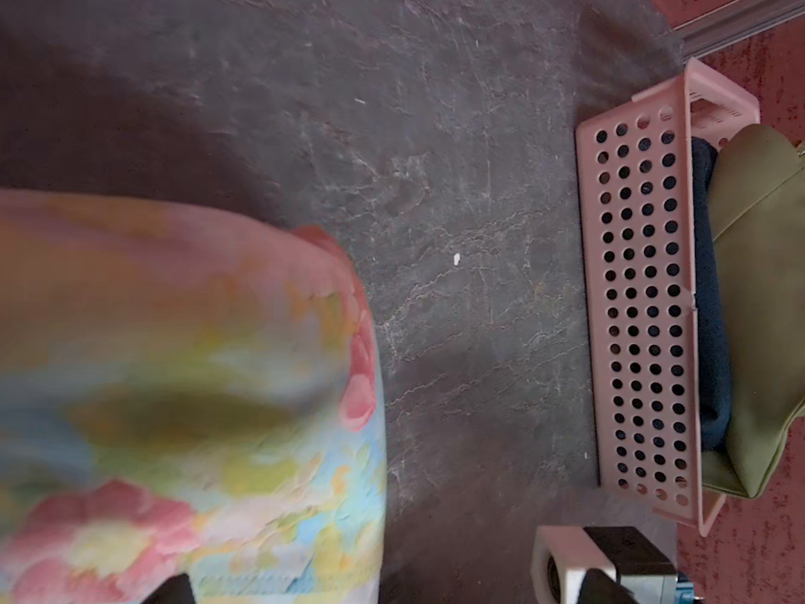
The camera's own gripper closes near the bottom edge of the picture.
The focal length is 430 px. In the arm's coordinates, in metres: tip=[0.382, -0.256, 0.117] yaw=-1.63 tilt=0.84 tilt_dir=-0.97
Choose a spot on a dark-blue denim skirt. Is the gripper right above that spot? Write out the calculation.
Dark-blue denim skirt: at (711, 307)
Where the gripper would land: (283, 528)
Gap right in the picture ~ 0.319 m
Gap up in the picture ~ 0.081 m
Picture right, in the arm's axes = (cos(yaw), sin(yaw)) = (cos(-1.63), sin(-1.63)) = (-0.059, -0.998)
Picture up, in the arm's axes = (-sin(yaw), cos(yaw)) = (0.998, -0.059)
Move = gap right * picture right + gap up * picture up = 0.319 * (-0.059, -0.998) + 0.081 * (0.998, -0.059) = (0.062, -0.323) m
Target = tip + move = (0.382, -0.256) + (0.062, -0.323) = (0.444, -0.579) m
Distance to move = sqrt(0.062**2 + (-0.323)**2) = 0.329 m
Lined up (within 0.02 m)? 0.329 >= 0.02, so no
